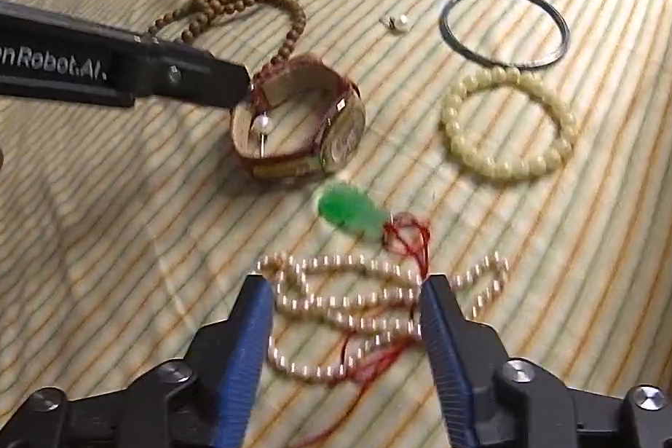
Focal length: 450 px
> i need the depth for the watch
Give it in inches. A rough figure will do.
7
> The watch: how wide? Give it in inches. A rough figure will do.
2
